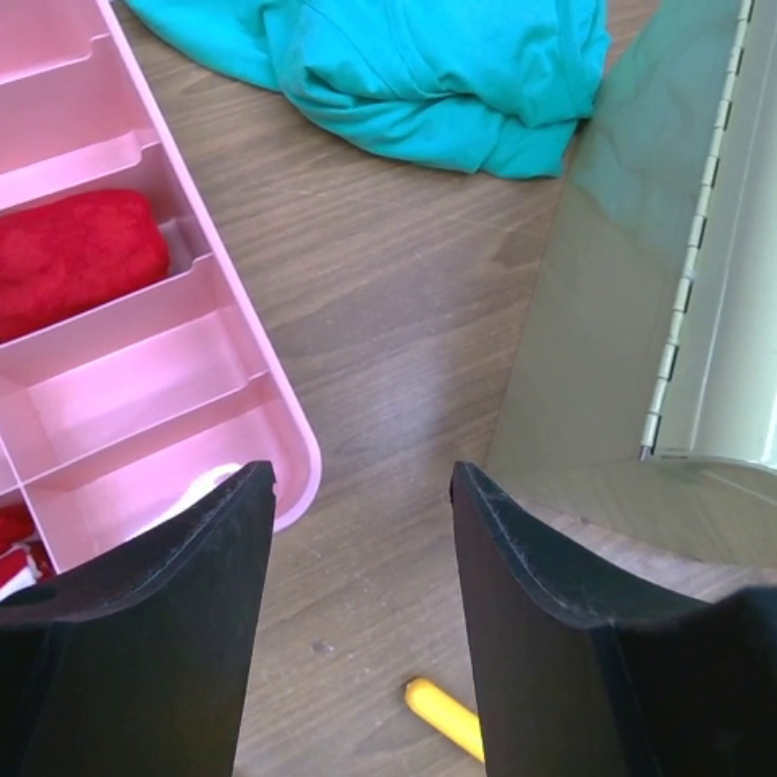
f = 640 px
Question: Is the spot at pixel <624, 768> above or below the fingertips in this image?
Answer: Below

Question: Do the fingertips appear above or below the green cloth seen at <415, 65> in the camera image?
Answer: Below

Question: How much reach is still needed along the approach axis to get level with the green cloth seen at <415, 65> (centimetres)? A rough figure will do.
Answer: Approx. 29 cm

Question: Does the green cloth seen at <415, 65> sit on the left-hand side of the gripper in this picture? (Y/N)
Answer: N

